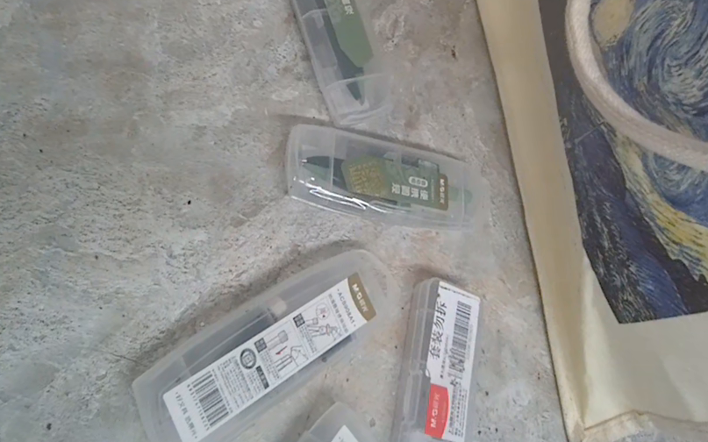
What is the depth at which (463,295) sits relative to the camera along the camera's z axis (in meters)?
0.35

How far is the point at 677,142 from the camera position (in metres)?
0.24

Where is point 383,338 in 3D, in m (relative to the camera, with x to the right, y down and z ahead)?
(0.017, 0.059, 0.336)

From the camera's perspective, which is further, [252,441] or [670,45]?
[252,441]

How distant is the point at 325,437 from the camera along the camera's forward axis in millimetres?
306

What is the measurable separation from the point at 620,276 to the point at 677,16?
13.3 cm

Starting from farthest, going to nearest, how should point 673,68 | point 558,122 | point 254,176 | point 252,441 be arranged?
point 558,122 → point 254,176 → point 252,441 → point 673,68

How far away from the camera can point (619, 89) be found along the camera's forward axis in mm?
287

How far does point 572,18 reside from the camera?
27.9cm

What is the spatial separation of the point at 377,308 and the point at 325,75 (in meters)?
0.13

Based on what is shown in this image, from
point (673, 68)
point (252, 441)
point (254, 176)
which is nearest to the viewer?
point (673, 68)

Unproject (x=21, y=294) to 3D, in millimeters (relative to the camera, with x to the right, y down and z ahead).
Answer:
(-141, 27, 265)

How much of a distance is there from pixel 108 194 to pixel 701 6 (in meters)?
0.29

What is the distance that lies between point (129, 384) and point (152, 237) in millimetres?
62

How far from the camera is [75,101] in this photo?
28.7 centimetres

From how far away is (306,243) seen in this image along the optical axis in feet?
1.09

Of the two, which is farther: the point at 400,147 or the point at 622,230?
the point at 400,147

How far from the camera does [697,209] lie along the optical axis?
26.9 cm

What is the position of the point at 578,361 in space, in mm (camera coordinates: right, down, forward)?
(139, 79, 372)

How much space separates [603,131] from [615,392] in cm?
15.1

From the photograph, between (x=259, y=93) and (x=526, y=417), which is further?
(x=526, y=417)

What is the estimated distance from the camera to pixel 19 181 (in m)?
0.27

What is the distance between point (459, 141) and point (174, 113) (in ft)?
0.60
